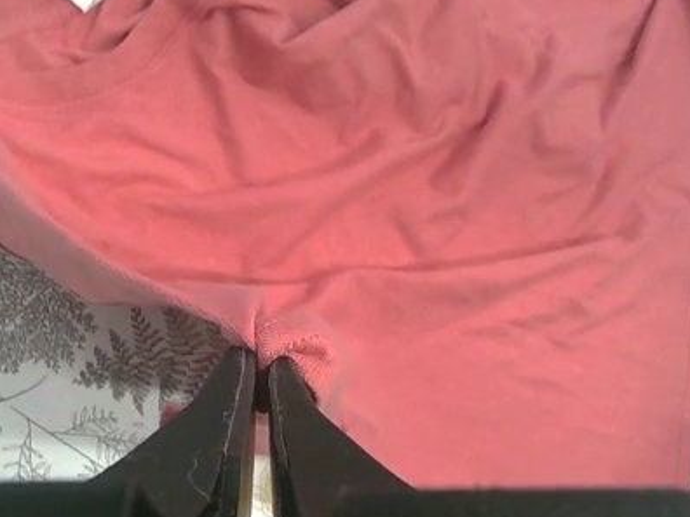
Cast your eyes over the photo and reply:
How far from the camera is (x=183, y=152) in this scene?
37.6cm

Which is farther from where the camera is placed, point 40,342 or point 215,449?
point 40,342

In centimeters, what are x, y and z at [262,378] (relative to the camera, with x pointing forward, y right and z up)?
(12.6, -1.6, -2.2)

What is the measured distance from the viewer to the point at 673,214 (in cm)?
59.5

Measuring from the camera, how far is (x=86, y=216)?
13.61 inches

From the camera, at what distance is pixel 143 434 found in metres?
0.348

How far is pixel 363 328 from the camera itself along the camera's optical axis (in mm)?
426

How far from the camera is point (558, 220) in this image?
20.68 inches

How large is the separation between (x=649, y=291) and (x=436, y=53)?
0.875 feet

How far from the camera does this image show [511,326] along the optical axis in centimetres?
48.9

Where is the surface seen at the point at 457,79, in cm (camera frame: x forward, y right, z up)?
(46.0, 7.2, 11.6)

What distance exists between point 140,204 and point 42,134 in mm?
61

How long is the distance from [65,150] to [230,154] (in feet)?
0.308

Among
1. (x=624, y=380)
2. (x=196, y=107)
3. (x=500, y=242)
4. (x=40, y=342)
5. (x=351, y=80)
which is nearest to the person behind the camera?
(x=40, y=342)

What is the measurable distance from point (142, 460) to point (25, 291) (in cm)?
27.8

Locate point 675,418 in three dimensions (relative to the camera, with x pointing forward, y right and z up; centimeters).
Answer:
(56.7, 26.0, -12.8)

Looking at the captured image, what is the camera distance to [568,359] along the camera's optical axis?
0.514 m

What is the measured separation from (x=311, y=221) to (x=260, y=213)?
3.7 centimetres

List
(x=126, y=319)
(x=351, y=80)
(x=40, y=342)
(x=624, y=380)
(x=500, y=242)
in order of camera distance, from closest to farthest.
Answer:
(x=40, y=342) < (x=126, y=319) < (x=351, y=80) < (x=500, y=242) < (x=624, y=380)

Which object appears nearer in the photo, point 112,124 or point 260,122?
point 112,124

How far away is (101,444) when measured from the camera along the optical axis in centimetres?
33.6

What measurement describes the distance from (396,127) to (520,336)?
17.1 centimetres
